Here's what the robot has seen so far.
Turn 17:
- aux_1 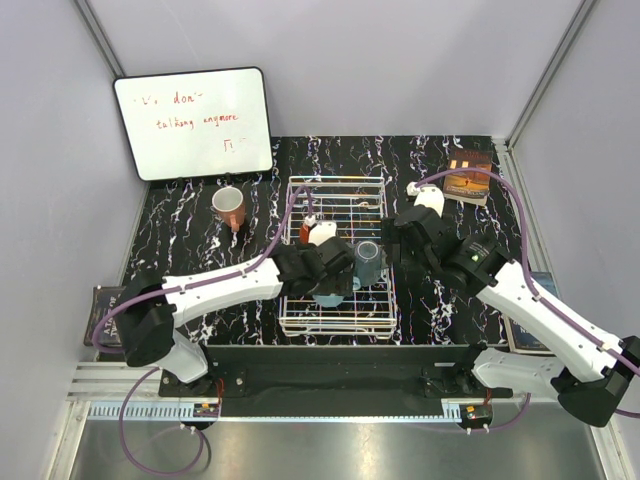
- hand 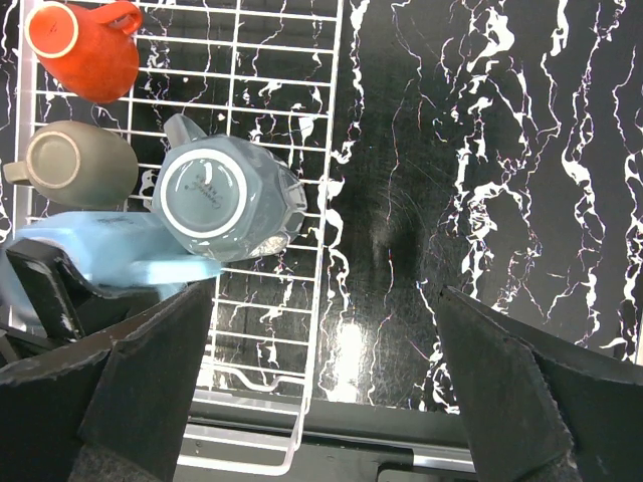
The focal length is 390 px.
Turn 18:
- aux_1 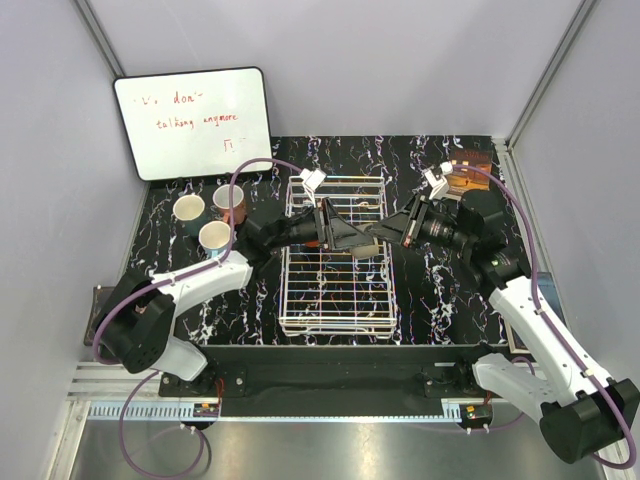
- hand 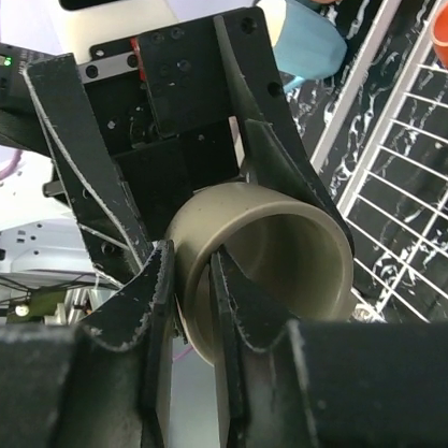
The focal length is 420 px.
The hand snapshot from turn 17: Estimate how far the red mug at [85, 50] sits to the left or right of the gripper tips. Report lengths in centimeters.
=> left 16.5
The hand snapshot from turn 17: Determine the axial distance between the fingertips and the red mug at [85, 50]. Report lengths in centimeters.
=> 19.9
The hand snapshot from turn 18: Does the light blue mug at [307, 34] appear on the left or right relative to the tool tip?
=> right
